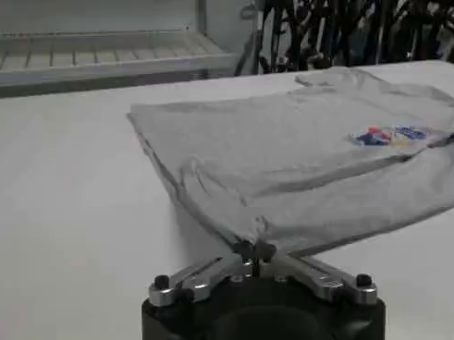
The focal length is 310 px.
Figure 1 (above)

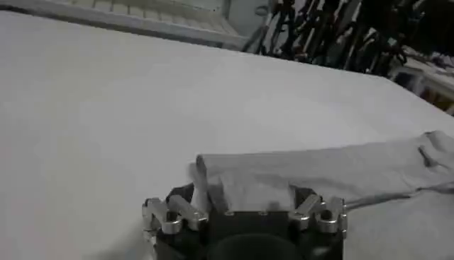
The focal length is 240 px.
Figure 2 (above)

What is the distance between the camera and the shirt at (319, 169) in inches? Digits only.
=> 13.2
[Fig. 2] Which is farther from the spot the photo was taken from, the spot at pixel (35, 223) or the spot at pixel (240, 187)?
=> spot at pixel (240, 187)
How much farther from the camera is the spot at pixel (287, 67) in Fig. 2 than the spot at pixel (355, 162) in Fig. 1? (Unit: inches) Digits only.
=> 12.0
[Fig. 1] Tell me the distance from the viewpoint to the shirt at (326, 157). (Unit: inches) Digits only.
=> 15.1
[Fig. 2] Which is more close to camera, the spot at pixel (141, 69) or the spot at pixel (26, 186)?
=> spot at pixel (26, 186)
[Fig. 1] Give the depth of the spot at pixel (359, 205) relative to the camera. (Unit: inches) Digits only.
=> 12.2
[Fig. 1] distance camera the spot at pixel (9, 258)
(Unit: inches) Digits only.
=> 9.8
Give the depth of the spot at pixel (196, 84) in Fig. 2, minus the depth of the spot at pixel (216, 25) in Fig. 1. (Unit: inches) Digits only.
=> -33.2
